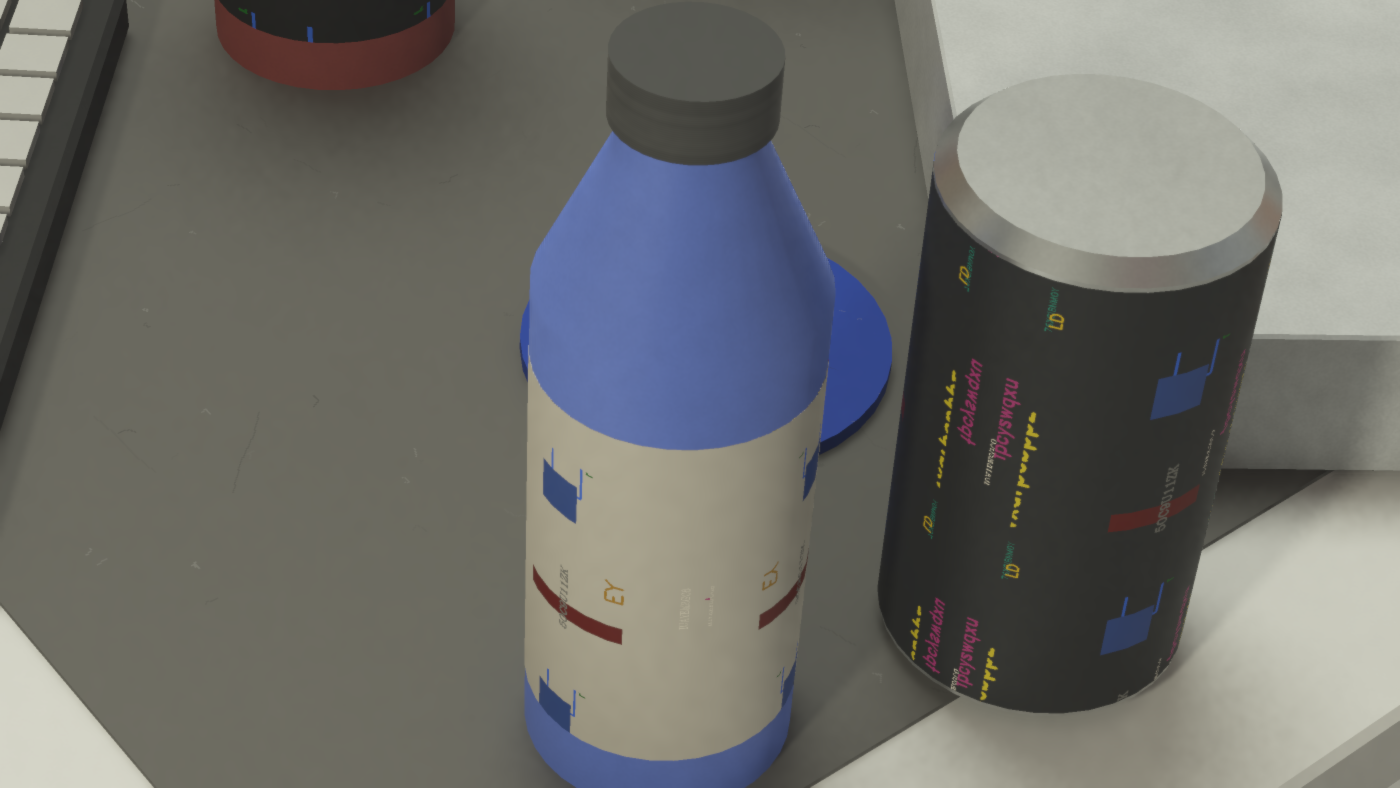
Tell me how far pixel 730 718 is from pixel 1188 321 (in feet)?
0.389

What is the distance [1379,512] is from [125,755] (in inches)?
11.24

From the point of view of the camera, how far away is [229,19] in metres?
0.731

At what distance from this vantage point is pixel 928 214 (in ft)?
1.717

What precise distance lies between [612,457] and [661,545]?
2.1 cm

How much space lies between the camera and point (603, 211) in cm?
47.3

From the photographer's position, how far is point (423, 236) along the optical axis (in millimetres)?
685

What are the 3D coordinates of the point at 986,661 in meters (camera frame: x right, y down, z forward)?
(0.059, 0.055, 0.561)

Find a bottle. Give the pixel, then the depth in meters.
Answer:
(674, 420), 0.481 meters

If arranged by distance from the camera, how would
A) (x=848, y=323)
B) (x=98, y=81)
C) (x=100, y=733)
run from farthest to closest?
(x=98, y=81), (x=848, y=323), (x=100, y=733)

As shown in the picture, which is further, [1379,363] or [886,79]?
[886,79]

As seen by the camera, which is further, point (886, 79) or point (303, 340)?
point (886, 79)

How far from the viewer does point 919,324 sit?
0.535 metres

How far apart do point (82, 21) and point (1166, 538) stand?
33.8cm

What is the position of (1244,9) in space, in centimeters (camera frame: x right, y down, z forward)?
(14.1, -9.9, 70.8)

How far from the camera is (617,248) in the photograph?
1.547ft

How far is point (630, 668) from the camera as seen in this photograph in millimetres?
523

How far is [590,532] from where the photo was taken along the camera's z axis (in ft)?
1.655
